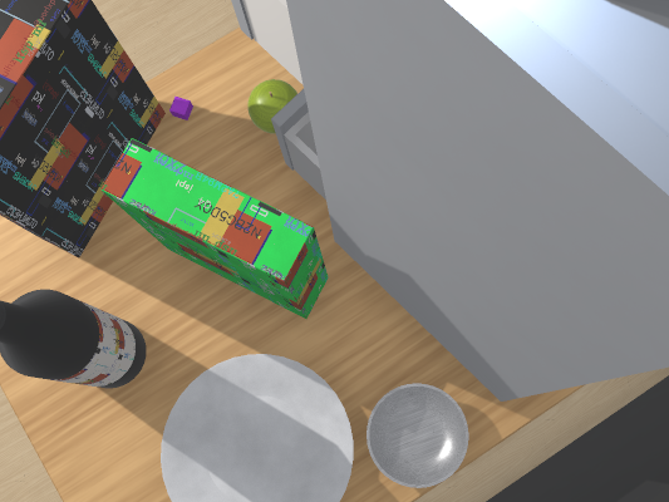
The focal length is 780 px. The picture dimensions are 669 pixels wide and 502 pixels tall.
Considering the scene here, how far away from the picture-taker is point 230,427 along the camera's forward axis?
831 millimetres

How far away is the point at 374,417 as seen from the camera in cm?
80.8

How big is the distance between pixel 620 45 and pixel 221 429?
2.186ft

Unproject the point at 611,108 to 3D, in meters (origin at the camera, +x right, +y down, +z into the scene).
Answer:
(0.090, -0.046, 0.250)

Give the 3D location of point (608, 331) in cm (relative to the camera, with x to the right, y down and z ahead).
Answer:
(13.7, 4.1, 38.5)

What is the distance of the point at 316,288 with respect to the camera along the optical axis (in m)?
0.821

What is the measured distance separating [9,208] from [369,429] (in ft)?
1.333

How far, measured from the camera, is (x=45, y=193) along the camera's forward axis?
0.755m

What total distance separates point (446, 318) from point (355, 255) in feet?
0.535

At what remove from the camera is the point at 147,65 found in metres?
1.645

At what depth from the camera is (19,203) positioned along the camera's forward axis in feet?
2.366

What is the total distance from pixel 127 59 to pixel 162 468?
1.365ft

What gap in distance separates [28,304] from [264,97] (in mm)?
350

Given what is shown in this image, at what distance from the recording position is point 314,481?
81.0cm

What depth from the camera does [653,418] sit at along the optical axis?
1.184 m

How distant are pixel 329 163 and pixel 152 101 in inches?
14.08

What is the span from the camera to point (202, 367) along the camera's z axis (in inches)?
33.48

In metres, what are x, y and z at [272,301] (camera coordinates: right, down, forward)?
(-0.067, 0.056, 0.856)
